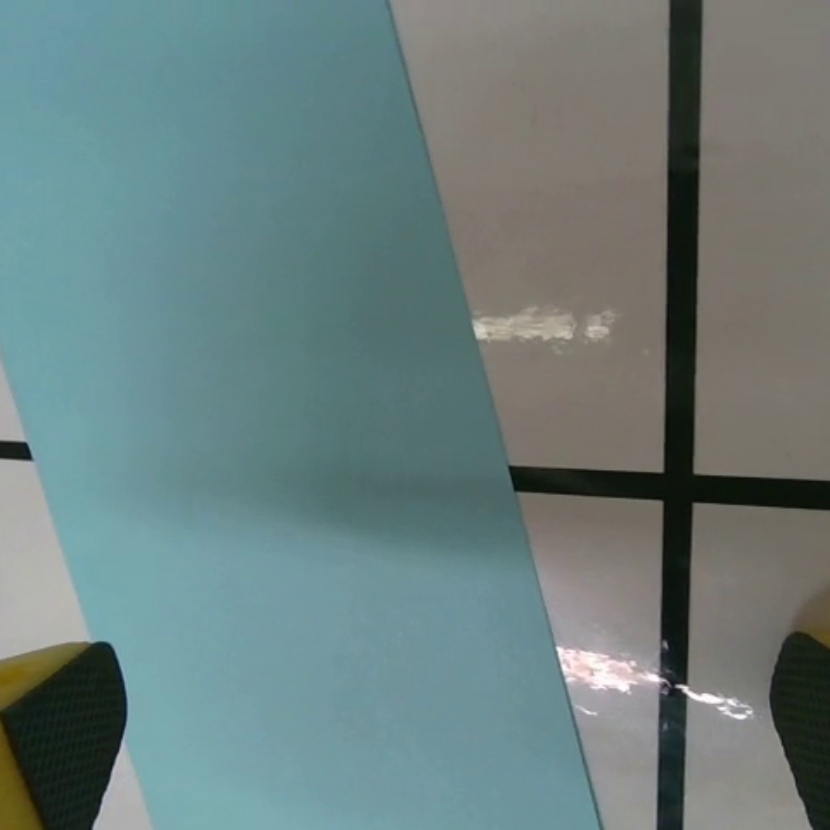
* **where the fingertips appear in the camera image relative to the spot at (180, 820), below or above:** above
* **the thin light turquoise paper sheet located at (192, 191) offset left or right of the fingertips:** 1.7 in to the left
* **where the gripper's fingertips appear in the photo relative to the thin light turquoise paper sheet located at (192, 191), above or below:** below
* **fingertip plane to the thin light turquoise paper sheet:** 2.0 in
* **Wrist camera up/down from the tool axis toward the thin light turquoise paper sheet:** up
